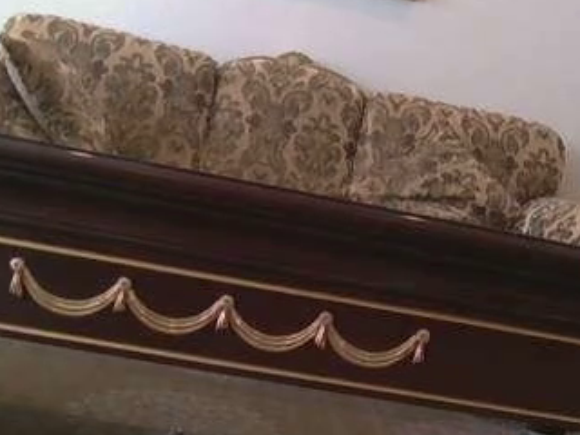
<question>Can you tell how much farther the camera is from the point at column 488, row 202 than from the point at column 376, row 234, in metres?</question>
<answer>1.62</answer>
<question>Can you tell how much farther the camera is from the point at column 370, row 26 than from the point at column 229, row 386, in metres?</question>
<answer>1.05</answer>
<question>Let me know the depth of the point at column 158, row 135. [metres]</question>
<answer>2.45</answer>
<question>What is the distance between the camera and the point at column 441, row 135, in metres?</question>
<answer>2.47</answer>
